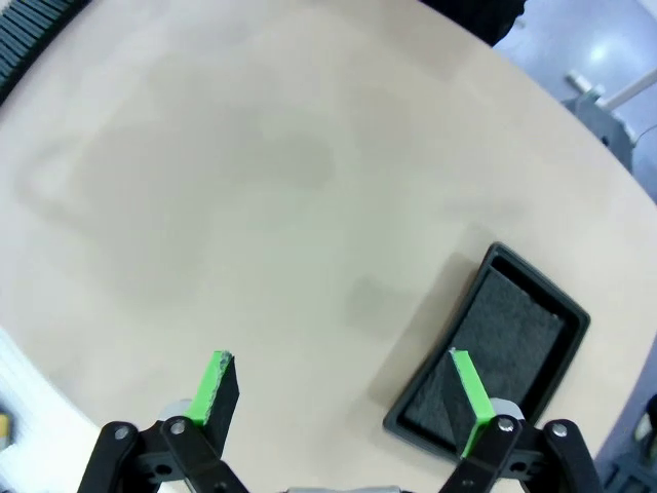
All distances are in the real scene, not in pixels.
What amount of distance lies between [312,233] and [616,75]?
191.6 cm

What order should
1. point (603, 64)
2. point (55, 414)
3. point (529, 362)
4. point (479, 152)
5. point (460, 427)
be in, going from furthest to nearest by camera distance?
1. point (603, 64)
2. point (55, 414)
3. point (479, 152)
4. point (529, 362)
5. point (460, 427)

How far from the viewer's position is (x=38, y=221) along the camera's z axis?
0.317 metres

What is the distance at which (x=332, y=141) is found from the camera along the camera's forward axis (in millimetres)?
336

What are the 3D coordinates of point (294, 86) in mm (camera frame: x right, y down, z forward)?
(-35, -166, 341)

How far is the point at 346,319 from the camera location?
1.054 ft

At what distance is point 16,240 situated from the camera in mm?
314

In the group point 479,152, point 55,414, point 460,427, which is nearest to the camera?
point 460,427

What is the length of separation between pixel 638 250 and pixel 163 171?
545 millimetres

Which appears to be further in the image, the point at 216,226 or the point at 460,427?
the point at 216,226

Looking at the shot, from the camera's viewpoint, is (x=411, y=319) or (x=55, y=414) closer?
(x=411, y=319)

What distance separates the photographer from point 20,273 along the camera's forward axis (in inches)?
12.25

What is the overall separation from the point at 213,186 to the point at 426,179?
0.200m

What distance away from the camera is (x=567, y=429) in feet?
0.283

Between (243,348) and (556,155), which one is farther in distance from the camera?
(556,155)

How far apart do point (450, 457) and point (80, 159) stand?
1.553 ft

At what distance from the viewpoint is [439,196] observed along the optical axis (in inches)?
13.19

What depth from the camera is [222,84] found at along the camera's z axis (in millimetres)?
338

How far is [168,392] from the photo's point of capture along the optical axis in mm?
309

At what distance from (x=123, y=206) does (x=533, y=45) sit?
1.670m

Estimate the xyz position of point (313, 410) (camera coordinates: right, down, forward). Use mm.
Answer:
(-14, 141, 313)

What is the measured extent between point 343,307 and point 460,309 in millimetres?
102

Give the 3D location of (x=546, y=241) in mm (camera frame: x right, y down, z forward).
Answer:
(223, -12, 335)
